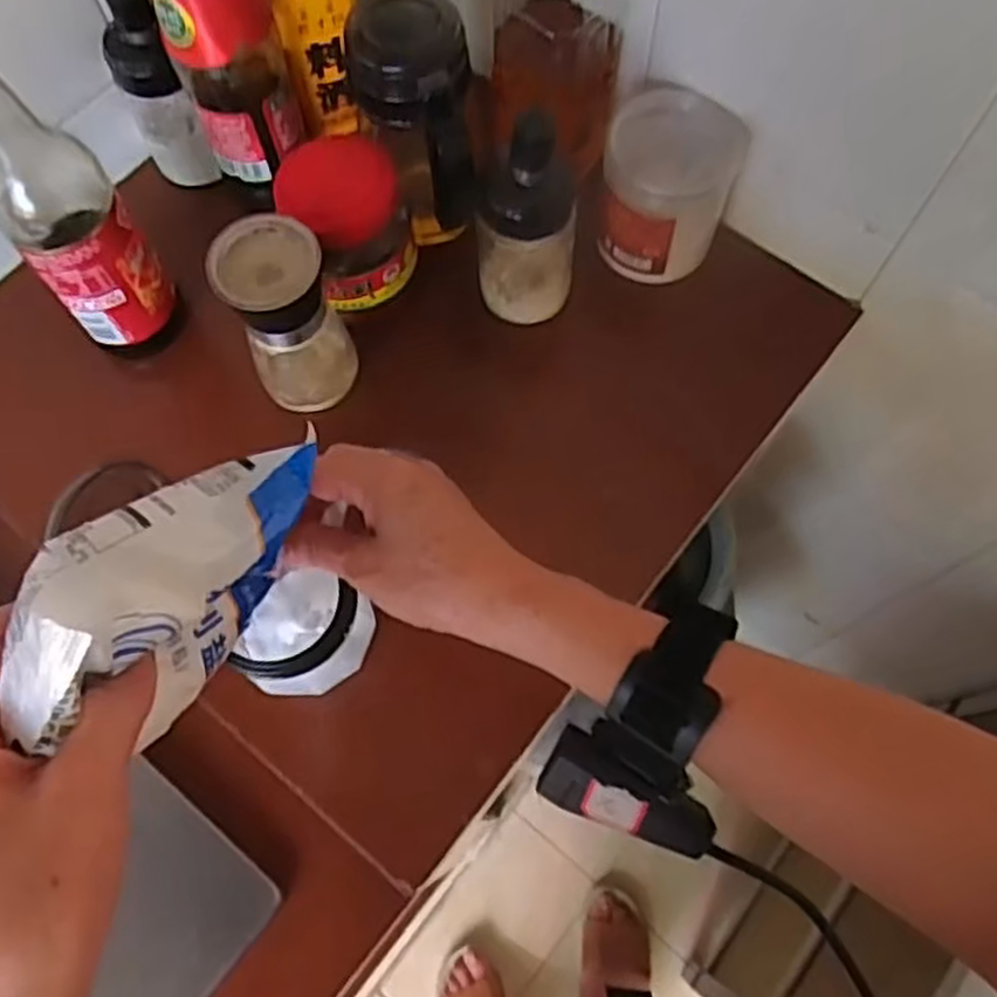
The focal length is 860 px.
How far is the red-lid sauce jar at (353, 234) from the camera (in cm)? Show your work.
Opposite edges: (305, 142), (394, 297)
True size ≈ 11.2 cm
Size in the image = √((394 − 305)² + (297 − 142)²) = 179 px
Depth = focal length × true size ÷ size in the image = 860 × 11.2 ÷ 179 = 53.8 cm
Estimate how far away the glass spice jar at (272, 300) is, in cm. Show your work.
Opposite edges: (238, 218), (336, 404)
True size ≈ 12.9 cm
Size in the image = √((336 − 238)² + (404 − 218)²) = 210 px
Depth = focal length × true size ÷ size in the image = 860 × 12.9 ÷ 210 = 52.8 cm
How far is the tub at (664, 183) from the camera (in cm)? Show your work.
Opposite edges: (698, 92), (623, 276)
True size ≈ 13.7 cm
Size in the image = √((698 − 623)² + (276 − 92)²) = 199 px
Depth = focal length × true size ÷ size in the image = 860 × 13.7 ÷ 199 = 59.2 cm
